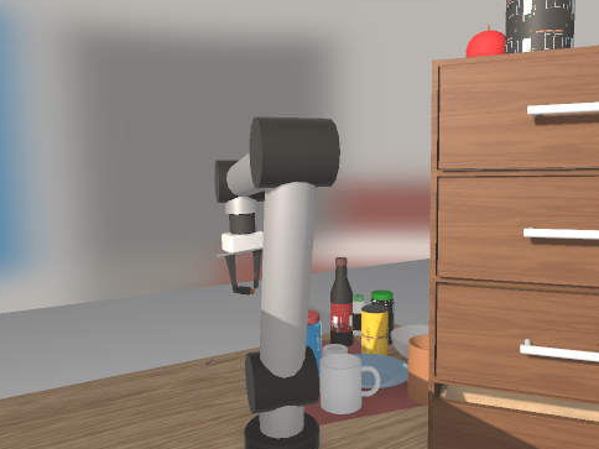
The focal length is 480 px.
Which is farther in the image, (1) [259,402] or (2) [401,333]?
(2) [401,333]

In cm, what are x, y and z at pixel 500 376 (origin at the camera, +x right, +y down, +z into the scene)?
(27.5, 20.8, 64.1)

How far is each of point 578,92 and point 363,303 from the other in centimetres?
87.3

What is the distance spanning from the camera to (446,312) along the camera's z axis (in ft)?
2.17

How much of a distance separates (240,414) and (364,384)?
27.2cm

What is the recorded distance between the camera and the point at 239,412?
92.3 cm

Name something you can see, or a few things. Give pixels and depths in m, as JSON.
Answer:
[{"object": "bottle", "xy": [342, 306], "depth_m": 1.233}, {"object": "can", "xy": [374, 329], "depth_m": 1.145}, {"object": "mug", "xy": [343, 382], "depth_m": 0.895}, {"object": "jar", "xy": [540, 11], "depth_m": 0.612}]

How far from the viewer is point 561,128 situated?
58.2 centimetres

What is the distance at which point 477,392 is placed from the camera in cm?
77.7

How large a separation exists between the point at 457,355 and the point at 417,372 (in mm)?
291

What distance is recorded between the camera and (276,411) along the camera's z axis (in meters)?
0.76

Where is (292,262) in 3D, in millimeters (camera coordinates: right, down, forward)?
(-9, 55, 677)

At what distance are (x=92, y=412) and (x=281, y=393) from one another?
0.43 meters

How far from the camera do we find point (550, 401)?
73.5 cm

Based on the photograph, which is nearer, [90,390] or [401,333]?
[90,390]

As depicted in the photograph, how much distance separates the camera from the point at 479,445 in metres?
0.62

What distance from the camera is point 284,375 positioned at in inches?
29.36
